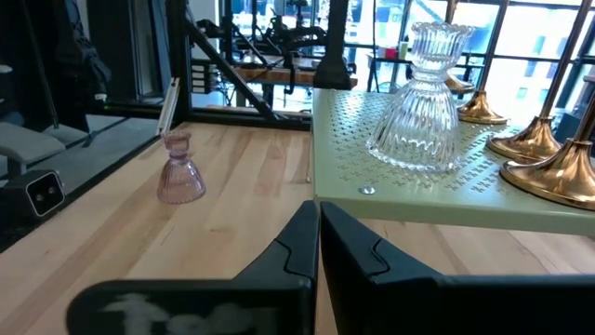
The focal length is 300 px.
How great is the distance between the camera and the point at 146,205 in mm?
419

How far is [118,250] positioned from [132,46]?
385.9cm

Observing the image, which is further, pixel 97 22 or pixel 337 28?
pixel 97 22

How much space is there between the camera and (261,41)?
6.911 feet

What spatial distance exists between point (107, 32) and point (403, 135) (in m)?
4.165

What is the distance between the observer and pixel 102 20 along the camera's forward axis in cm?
335.1

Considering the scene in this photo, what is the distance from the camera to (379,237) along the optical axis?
3.04 inches

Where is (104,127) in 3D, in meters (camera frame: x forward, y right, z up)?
(3.149, -2.015, 0.435)

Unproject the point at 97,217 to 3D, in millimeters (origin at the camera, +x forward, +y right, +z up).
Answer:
(387, -258, -63)

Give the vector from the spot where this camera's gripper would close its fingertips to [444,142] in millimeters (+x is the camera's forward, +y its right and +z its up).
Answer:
(97, 91, 36)

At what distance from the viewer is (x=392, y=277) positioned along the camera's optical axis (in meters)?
0.059

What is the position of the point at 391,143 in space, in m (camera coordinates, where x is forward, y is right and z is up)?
(0.217, 0.068, 0.018)

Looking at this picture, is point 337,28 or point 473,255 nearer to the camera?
point 473,255

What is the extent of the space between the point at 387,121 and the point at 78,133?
3.547 m

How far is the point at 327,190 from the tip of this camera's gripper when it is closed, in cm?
6.1

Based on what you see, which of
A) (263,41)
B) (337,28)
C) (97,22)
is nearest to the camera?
(337,28)

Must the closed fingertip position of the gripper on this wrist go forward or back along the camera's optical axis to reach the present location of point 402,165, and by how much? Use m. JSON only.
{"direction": "forward", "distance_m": 0.095}

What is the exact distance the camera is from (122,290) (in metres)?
0.034

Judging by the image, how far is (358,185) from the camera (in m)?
0.177

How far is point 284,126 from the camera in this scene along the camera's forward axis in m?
0.776

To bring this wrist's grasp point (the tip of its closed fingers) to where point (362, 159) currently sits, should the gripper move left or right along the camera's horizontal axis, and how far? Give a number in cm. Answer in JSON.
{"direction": "right", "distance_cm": 3.6}

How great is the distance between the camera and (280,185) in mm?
500

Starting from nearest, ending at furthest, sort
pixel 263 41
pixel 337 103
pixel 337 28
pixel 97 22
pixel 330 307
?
pixel 330 307 → pixel 337 103 → pixel 337 28 → pixel 263 41 → pixel 97 22

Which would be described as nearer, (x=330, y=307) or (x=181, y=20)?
(x=330, y=307)

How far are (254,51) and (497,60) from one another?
3.590 meters

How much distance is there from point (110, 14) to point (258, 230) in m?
4.004

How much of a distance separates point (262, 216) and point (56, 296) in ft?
0.753
